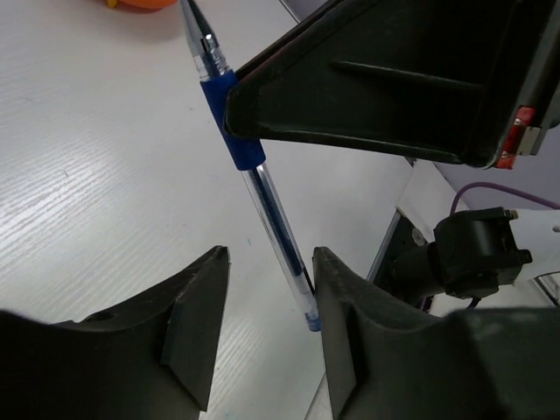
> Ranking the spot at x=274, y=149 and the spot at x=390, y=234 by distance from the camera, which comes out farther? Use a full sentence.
Of the spot at x=274, y=149 and the spot at x=390, y=234, the one with the larger depth is the spot at x=390, y=234.
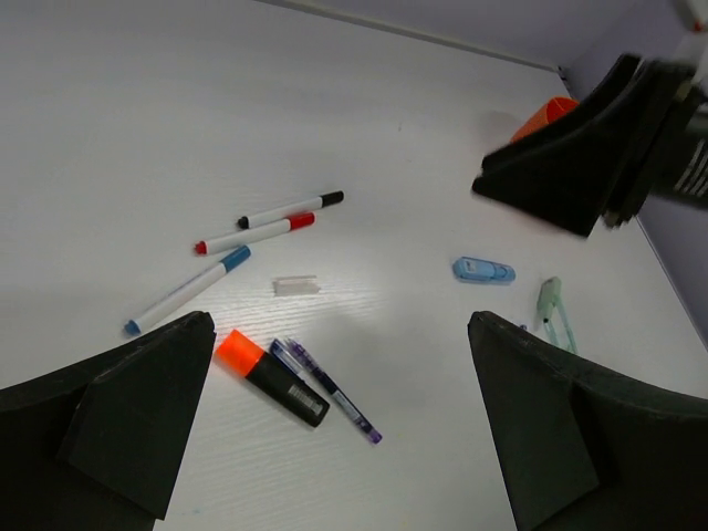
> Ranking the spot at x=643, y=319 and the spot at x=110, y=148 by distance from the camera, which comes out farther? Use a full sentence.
Of the spot at x=643, y=319 and the spot at x=110, y=148, the one with the larger depth is the spot at x=643, y=319.
